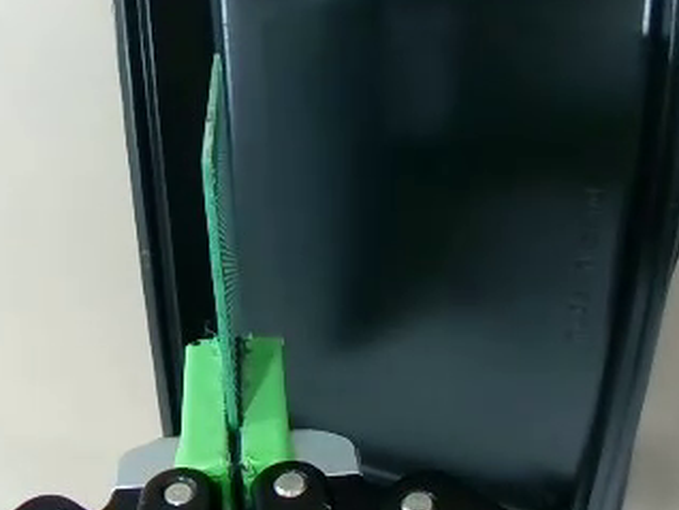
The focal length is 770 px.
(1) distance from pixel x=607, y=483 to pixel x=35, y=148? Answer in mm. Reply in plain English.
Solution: Between pixel x=607, y=483 and pixel x=35, y=148, the distance is 212 mm.
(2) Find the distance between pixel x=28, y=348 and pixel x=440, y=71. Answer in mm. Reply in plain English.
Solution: The direct distance between pixel x=28, y=348 and pixel x=440, y=71 works out to 214 mm.
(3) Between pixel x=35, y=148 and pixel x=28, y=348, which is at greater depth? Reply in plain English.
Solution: Comparing pixel x=28, y=348 and pixel x=35, y=148, the more distant object is pixel x=28, y=348.
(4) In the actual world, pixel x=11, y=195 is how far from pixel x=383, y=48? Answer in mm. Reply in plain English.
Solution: In the real scene, pixel x=11, y=195 and pixel x=383, y=48 are separated by 162 mm, point to point.
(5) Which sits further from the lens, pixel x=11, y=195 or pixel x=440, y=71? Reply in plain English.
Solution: Of the two, pixel x=440, y=71 and pixel x=11, y=195, the farther is pixel x=11, y=195.
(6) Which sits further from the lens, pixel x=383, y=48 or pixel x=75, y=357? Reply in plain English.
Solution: Comparing pixel x=383, y=48 and pixel x=75, y=357, the more distant object is pixel x=75, y=357.
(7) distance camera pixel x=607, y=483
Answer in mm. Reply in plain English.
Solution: The distance between the lens and pixel x=607, y=483 is 183 mm.
